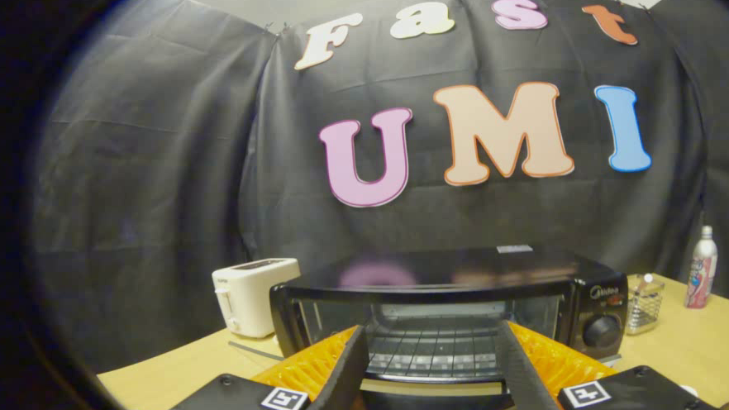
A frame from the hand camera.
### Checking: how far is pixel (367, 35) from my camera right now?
About 837 mm.

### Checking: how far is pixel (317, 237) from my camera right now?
About 814 mm.

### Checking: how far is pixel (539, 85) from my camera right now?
About 571 mm.

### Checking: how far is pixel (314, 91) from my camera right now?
About 885 mm.

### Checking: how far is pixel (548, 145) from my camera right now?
About 562 mm.

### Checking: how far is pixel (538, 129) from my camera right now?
About 572 mm.

